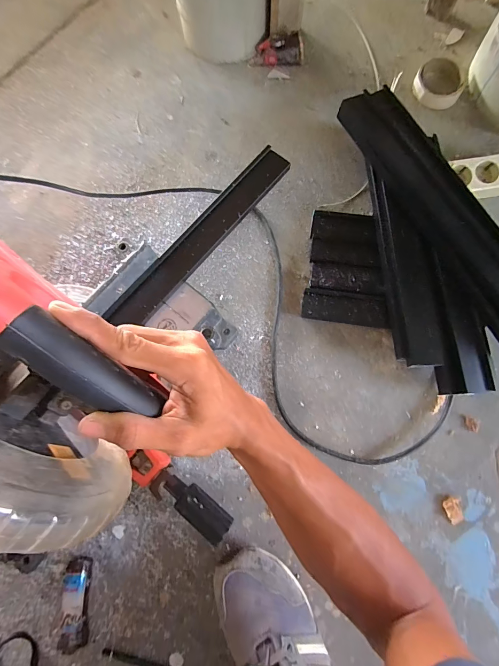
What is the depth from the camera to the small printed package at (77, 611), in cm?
45.1
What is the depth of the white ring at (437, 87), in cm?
62.1
